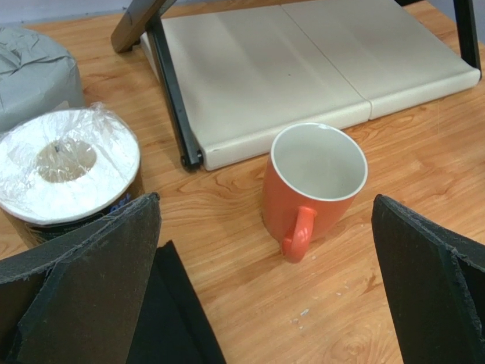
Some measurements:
Suppose the orange mug and a cup placed at the exact middle of the image trade positions. Which way does the cup travel, right or left?

Right

If this image were split down the middle into two tiles, which tile would lack the orange mug, right or left?

Left

